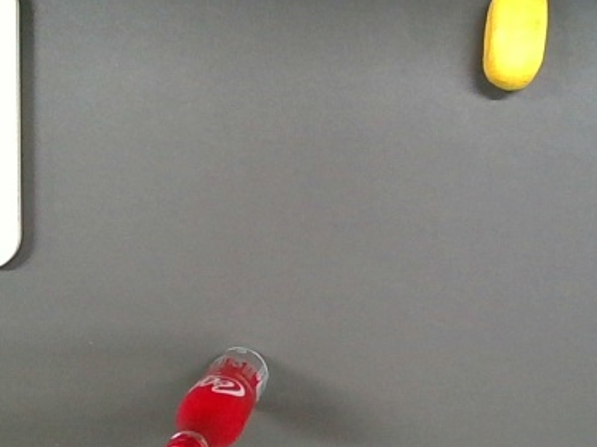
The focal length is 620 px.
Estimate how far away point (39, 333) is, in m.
0.592
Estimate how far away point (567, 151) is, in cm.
53.3
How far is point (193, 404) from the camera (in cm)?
45.9
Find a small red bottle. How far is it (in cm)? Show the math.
Position in the image: (214, 412)
Edges: (183, 399), (242, 430)
Span in the image = √((242 - 183)² + (430 - 399)²) = 67 px
Physical span ≈ 5.1 cm
Depth = focal length · physical span / span in the image = 620 · 5.1 / 67 = 47.2 cm
